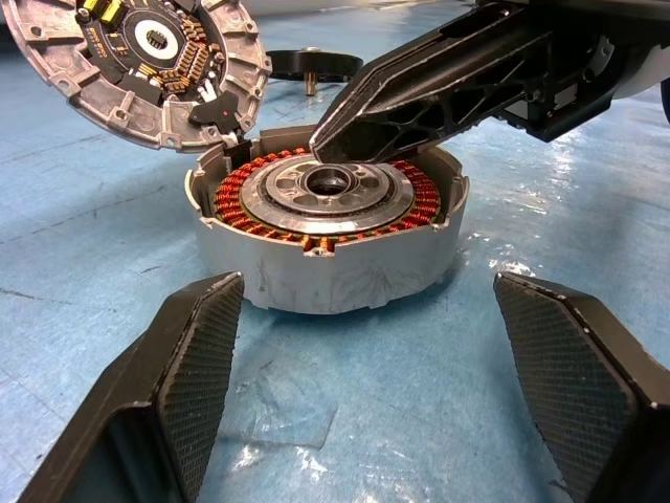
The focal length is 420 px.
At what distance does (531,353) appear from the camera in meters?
0.089

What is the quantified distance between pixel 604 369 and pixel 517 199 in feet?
0.504

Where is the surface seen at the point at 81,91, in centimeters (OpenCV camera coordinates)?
(-8.2, -5.3, 12.9)

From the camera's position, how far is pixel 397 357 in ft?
0.393

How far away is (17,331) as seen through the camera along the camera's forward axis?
12.2 centimetres

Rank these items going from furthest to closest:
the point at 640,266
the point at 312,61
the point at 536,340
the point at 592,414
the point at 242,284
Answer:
1. the point at 312,61
2. the point at 640,266
3. the point at 242,284
4. the point at 536,340
5. the point at 592,414

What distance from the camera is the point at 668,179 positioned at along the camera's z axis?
0.226 m

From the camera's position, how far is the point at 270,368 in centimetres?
11.5

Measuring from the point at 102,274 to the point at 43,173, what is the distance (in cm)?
10.5

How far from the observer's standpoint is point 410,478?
0.303ft

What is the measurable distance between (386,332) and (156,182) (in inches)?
5.67

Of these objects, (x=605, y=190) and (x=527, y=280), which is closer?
(x=527, y=280)

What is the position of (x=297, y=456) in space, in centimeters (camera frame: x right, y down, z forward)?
(-0.9, 4.7, 9.6)

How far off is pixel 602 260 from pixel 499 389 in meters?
0.087

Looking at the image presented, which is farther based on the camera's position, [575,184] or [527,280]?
[575,184]

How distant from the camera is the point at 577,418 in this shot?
7.0cm

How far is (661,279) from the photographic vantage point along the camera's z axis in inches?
6.05

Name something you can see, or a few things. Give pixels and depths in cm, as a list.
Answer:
- motor housing [326,237]: 12.5 cm
